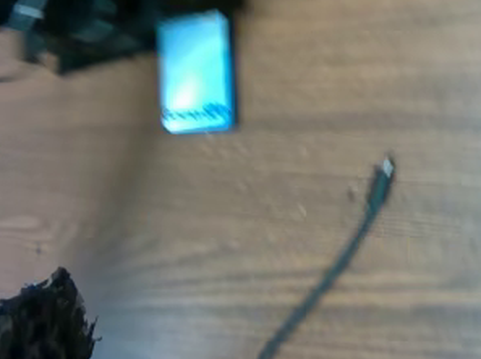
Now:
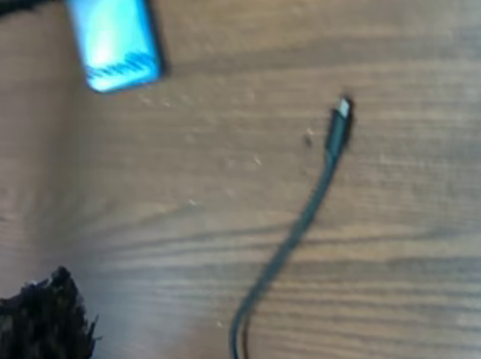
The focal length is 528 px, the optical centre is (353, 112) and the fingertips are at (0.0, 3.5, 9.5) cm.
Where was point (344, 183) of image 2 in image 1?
[379, 235]
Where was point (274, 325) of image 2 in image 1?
out of view
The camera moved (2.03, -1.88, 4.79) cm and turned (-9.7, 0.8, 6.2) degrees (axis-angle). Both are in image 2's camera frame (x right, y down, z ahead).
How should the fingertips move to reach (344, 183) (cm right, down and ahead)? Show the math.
Match in image 1: (379, 235)
Lens distortion: small
Without the rotation = (379, 235) rotated by (9.7, -0.8, -6.2) degrees = (379, 141)
Parallax in y = 141 − 183 = -42 px
Pixels from centre = 141 − 112 = 29 px
Depth = (focal length × move down − pixels from centre × move ahead) ÷ parallax = (528 × (-1.88) − 29 × 4.79) ÷ (-42) = (-992.64 − 138.91) ÷ (-42) = -1131.55 ÷ (-42) = 26.9 cm
Right of the camera = (x − centre x) × depth ÷ focal length = (344 − 353) × 26.9 ÷ 528 = -0.5 cm
Down from the camera = (y − centre y) × depth ÷ focal length = (183 − 112) × 26.9 ÷ 528 = 3.6 cm
Offset = (right, down, depth) − fingertips = (-0.5, 3.6, 26.9) − (0.0, 3.5, 9.5) = (-0.5, 0.1, 17.4) cm
Between the fingers? no
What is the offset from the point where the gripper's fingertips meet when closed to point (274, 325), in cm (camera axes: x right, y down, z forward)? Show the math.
Match in image 1: out of view, so can't triangulate
Depth ≈ 31.3 cm
Right of the camera ≈ -4.7 cm
Down from the camera ≈ 12.8 cm
Offset = (right, down, depth) − fingertips = (-4.7, 12.8, 31.3) − (0.0, 3.5, 9.5) = (-4.7, 9.3, 21.8) cm
Between the fingers? no
